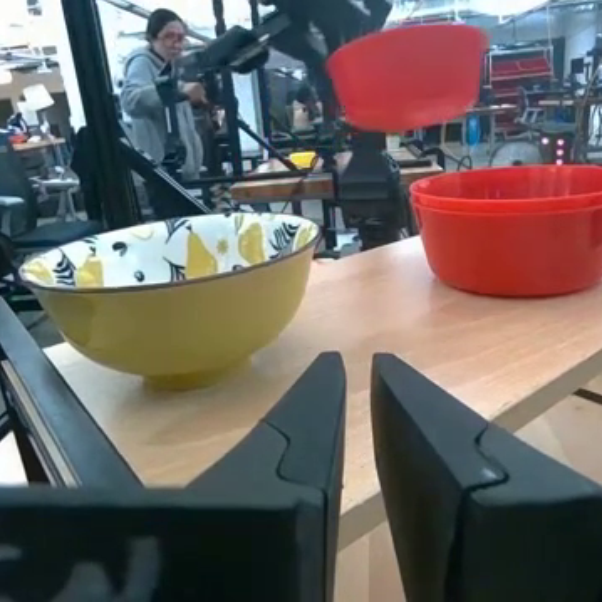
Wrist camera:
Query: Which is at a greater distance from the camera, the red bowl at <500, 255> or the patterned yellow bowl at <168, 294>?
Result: the red bowl
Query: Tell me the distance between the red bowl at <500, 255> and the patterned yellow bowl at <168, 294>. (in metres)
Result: 0.173m
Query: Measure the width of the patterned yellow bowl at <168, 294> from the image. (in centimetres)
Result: 9.0cm
